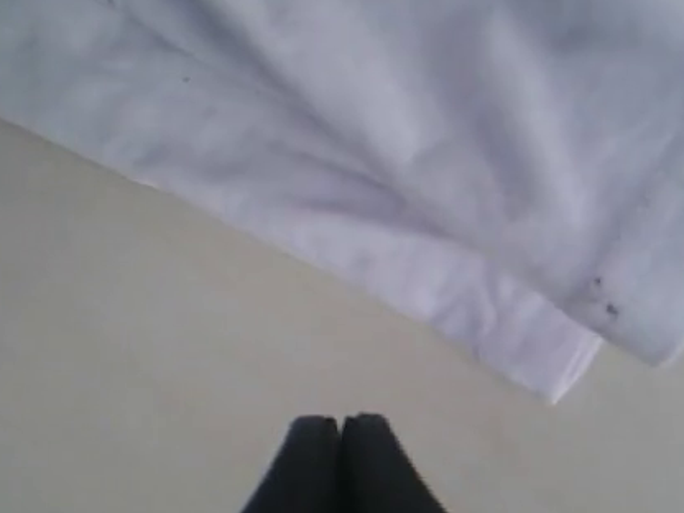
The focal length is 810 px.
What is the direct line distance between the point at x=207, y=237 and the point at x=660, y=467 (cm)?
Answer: About 13 centimeters apart.
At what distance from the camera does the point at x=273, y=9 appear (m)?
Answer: About 0.23 meters from the camera.
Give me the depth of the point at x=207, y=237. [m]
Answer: Looks like 0.23 meters.
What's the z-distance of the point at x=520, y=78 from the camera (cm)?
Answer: Around 22 centimeters.
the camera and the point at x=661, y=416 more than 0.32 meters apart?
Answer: no
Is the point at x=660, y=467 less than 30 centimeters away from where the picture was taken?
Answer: yes
